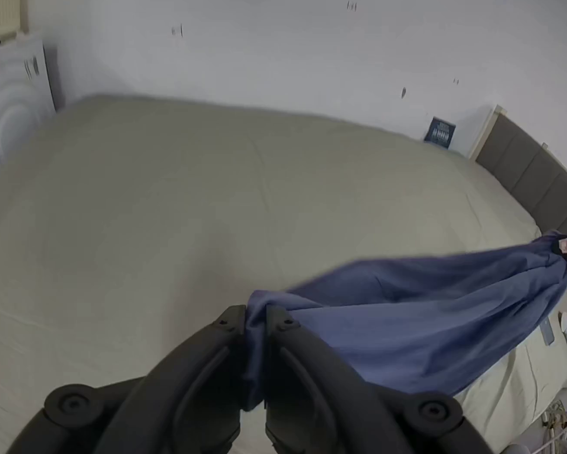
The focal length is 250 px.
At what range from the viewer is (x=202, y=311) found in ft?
1.032

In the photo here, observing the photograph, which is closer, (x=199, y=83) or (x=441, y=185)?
(x=441, y=185)

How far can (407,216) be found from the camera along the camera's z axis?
0.560m

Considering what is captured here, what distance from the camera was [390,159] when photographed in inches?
29.97

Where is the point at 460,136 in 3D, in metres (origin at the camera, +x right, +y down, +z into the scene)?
(0.986, -0.463, 1.067)

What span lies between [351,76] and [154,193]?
871 millimetres

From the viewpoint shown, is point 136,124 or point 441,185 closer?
point 136,124

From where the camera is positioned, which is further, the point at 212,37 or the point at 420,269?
the point at 212,37

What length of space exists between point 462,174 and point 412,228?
1.958ft

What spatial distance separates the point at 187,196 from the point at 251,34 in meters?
0.699

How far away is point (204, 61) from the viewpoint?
2.505 feet

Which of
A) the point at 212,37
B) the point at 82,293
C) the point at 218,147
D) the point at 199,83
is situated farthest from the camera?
the point at 199,83

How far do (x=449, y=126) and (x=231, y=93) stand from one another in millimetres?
1089

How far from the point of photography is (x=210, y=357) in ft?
0.241

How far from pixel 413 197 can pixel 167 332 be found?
0.652 meters

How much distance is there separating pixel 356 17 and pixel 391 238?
0.822 metres

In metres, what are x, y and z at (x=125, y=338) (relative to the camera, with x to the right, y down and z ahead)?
(-0.203, 0.152, 0.259)

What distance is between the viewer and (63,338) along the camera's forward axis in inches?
8.79

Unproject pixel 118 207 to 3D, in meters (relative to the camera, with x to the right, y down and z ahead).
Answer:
(-0.310, -0.032, 0.392)

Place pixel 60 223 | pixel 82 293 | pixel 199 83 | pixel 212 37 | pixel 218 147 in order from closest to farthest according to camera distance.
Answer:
1. pixel 82 293
2. pixel 60 223
3. pixel 218 147
4. pixel 212 37
5. pixel 199 83

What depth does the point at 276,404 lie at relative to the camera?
0.083m

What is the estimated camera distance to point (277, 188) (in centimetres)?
52.4

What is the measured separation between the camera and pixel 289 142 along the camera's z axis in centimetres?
68.4
